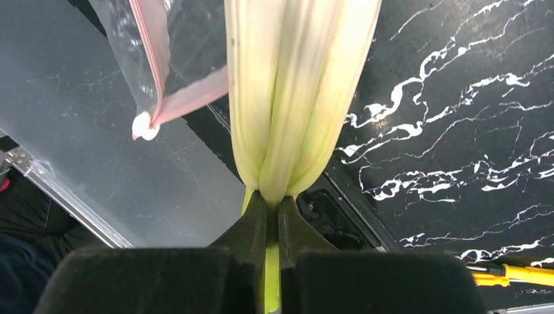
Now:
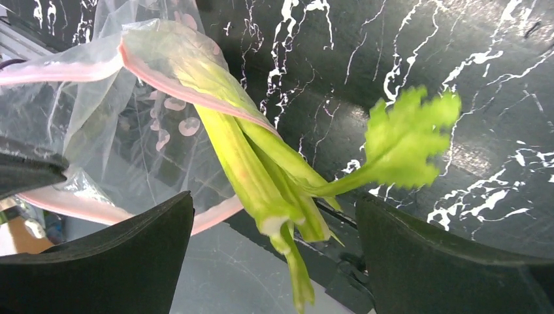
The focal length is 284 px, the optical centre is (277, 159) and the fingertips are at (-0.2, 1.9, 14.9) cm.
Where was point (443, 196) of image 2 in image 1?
[407, 172]
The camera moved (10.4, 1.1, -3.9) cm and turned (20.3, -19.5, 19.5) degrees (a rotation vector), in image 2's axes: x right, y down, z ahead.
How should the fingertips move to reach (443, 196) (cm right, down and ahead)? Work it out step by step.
Same point in image 1: (407, 172)
Lens distortion: small
Corrected for the turn = (407, 172) rotated by (-20.3, 19.5, -19.5) degrees = (581, 214)
Disparity in x = 581 − 443 = 138 px
Pixels from centre = 581 − 277 = 304 px
Depth = (focal length × move right − pixels from centre × move ahead) / disparity = (284 × 10.4 − 304 × (-3.9)) / 138 = (2953.6 − (-1185.6)) / 138 = 4139.2 / 138 = 30.0 cm
Right of the camera ≈ 17.8 cm
Down from the camera ≈ 3.9 cm
Offset = (right, down, depth) − fingertips = (17.8, 3.9, 30.0) − (-0.2, 1.9, 14.9) = (18.0, 2.0, 15.1) cm
If I closed now, would that point be between the fingertips? no
